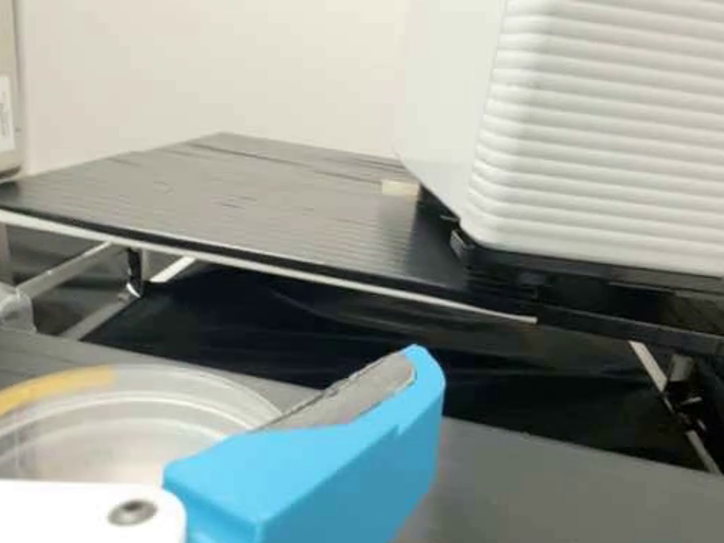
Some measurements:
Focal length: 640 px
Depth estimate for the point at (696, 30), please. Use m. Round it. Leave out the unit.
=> 0.29
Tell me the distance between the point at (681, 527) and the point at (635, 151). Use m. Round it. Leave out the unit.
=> 0.17
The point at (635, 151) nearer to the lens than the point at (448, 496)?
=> Nope
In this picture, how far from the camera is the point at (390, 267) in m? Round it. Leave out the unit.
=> 0.42
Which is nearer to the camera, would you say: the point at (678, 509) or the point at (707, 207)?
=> point at (678, 509)
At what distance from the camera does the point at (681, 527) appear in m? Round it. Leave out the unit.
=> 0.20
